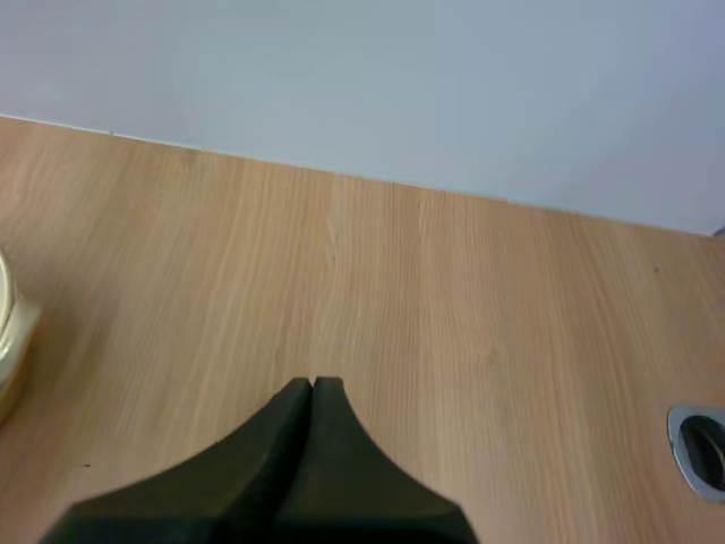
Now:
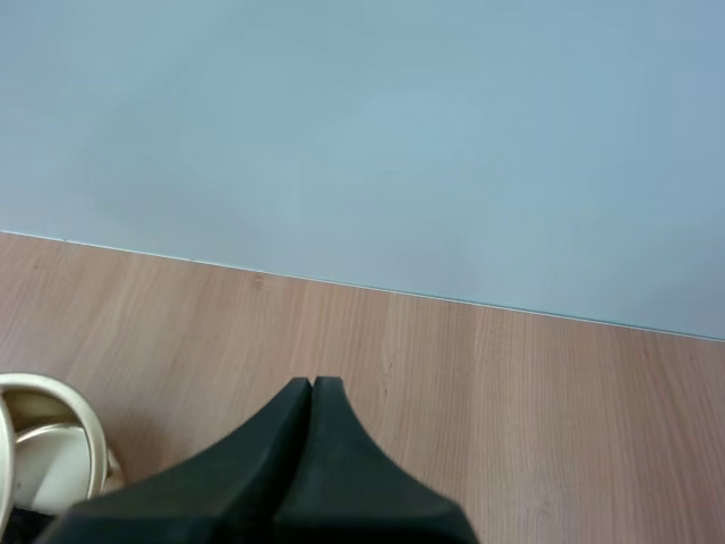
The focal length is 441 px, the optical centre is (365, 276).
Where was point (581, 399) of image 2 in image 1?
[519, 266]
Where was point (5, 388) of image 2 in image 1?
out of view
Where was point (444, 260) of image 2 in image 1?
[392, 123]
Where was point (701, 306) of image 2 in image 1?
[618, 178]
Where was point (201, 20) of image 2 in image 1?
out of view
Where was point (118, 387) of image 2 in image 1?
[22, 255]
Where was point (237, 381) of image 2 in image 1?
[170, 249]
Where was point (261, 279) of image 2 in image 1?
[193, 156]
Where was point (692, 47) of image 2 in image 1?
out of view
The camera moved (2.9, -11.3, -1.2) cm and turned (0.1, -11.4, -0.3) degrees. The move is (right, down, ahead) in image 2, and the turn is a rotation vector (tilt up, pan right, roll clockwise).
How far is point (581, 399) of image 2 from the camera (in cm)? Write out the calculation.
Same point in image 1: (519, 266)
Lens distortion: small
With the camera's turn undone = (519, 266) rotated by (-0.1, 11.4, 0.3) degrees = (626, 267)
Parallax in y = 267 - 399 = -132 px
Pixels from centre = 267 - 276 = -9 px
Depth = (focal length · move down - pixels from centre · move ahead) / parallax = (441 · (-11.3) - (-9) · (-1.2)) / (-132) = (-4983.3 - 10.8) / (-132) = -4994.1 / (-132) = 37.8 cm
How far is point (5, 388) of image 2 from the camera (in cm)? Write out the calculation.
Same point in image 1: out of view, so can't triangulate
Depth by eye ≈ 30.5 cm
